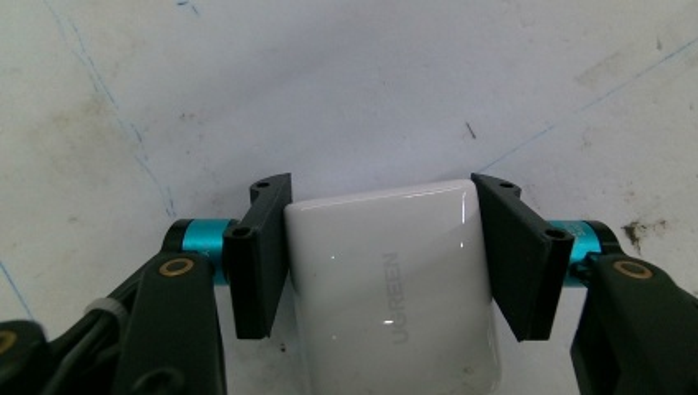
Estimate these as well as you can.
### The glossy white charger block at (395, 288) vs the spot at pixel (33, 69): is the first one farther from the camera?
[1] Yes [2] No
2

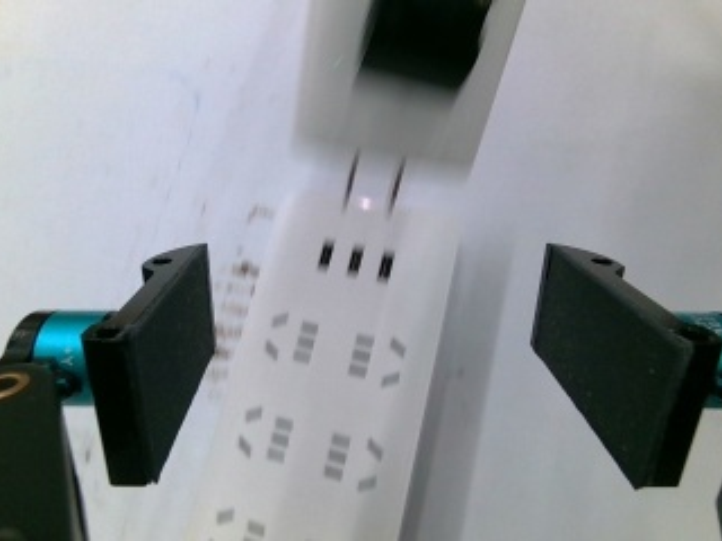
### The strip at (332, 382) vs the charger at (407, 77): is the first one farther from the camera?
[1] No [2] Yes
2

